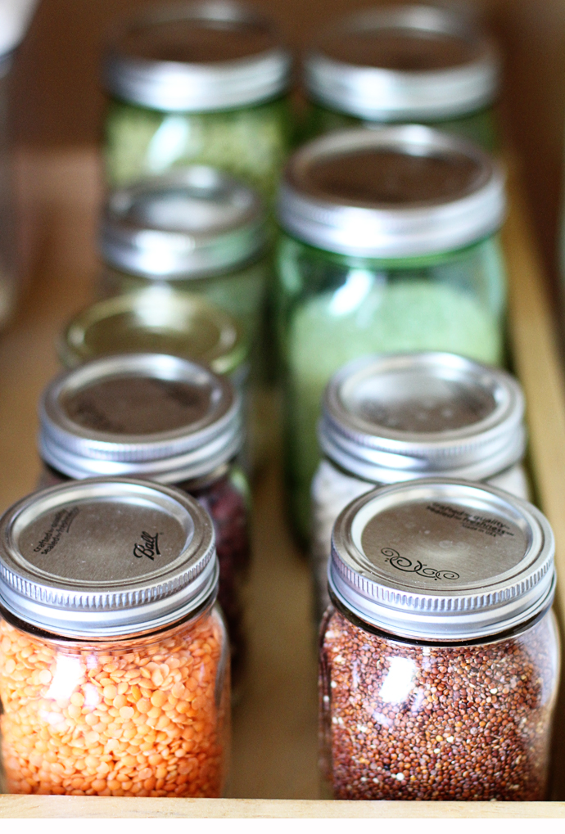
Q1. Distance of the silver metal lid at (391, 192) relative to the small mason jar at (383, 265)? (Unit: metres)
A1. Close to 0.036 meters.

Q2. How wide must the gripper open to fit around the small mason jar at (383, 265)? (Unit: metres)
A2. Something like 0.097 meters.

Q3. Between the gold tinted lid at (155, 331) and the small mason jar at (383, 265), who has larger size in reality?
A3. Larger one: the small mason jar.

